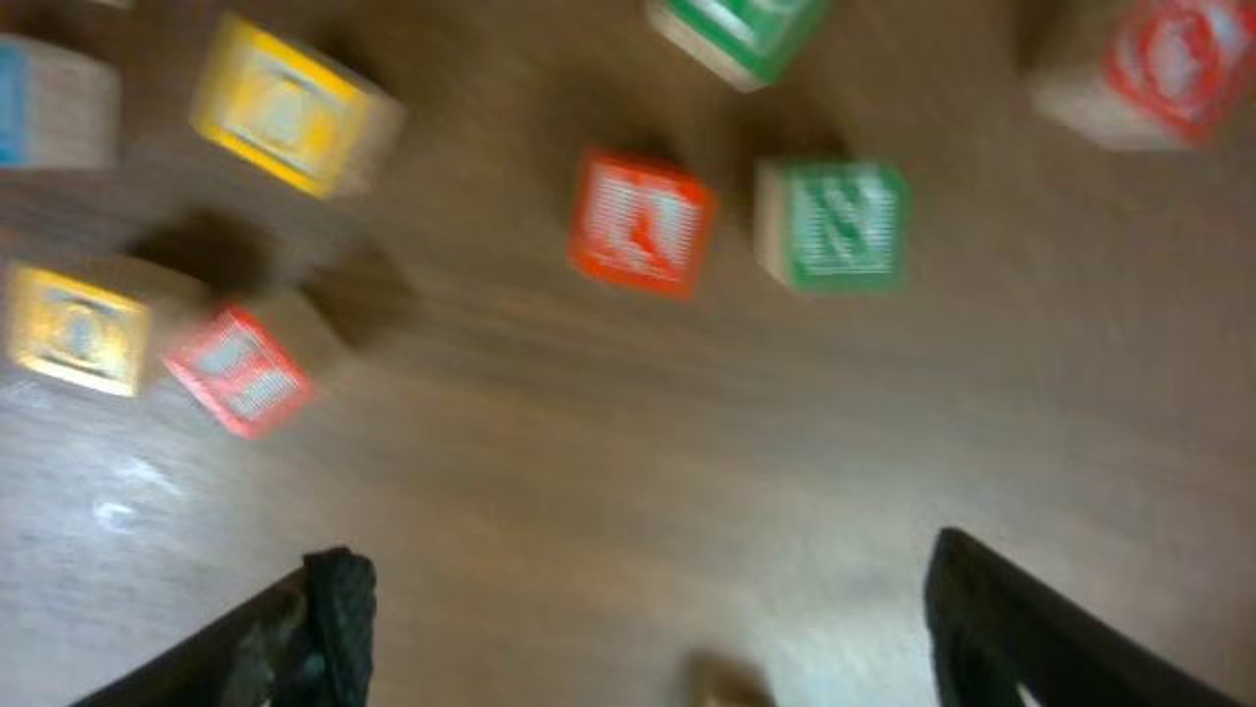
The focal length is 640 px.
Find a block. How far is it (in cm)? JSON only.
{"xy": [289, 108], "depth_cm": 15.7}
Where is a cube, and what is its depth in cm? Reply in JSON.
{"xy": [831, 205], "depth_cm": 16.5}
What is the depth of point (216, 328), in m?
0.175
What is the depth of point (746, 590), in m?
0.238
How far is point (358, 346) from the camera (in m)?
0.208
